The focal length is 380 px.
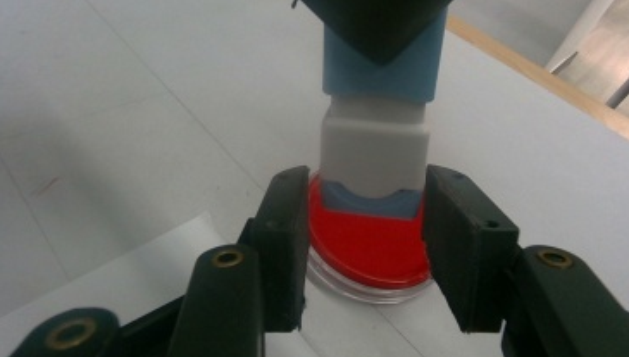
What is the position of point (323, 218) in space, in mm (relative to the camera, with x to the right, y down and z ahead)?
(4, 19, 179)

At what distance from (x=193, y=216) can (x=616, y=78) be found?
2650 millimetres

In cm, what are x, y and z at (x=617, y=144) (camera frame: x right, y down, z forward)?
(25.6, -2.9, 30.0)

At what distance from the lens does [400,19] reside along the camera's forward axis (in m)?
0.08

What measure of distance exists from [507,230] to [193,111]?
0.659 ft

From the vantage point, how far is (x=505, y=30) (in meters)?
1.51

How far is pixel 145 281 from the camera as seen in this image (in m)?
0.16

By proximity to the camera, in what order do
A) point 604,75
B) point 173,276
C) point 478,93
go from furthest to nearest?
1. point 604,75
2. point 478,93
3. point 173,276

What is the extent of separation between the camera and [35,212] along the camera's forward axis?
0.17 metres

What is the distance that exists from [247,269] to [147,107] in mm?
189

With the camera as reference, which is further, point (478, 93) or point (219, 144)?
point (478, 93)

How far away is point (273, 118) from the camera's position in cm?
24.0

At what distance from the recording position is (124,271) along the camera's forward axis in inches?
6.24

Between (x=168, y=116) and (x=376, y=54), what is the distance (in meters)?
0.17

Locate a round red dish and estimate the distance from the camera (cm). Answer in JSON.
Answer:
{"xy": [366, 249], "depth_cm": 17.2}

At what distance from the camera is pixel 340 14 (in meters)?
0.08

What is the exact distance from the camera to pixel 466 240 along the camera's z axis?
7.5cm

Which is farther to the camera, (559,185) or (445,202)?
(559,185)
